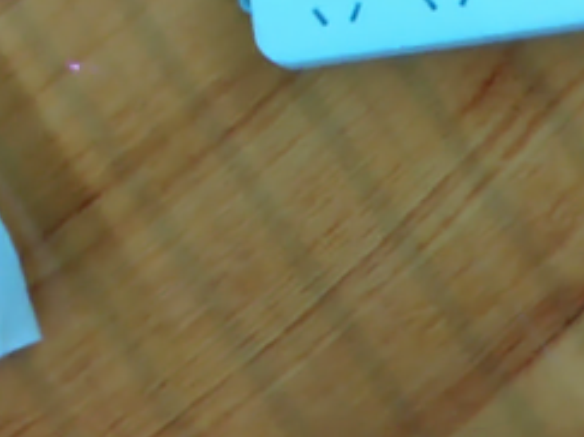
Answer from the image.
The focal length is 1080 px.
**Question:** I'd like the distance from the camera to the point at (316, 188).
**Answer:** 447 mm

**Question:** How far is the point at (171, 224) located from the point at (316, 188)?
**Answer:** 62 mm

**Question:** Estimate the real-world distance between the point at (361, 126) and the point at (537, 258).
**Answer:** 90 mm

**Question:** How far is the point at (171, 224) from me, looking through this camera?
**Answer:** 458 mm

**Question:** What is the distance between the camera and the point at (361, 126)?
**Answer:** 443 mm

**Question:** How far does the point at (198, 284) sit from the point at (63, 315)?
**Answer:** 58 mm

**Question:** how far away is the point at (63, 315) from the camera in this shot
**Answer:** 468 mm

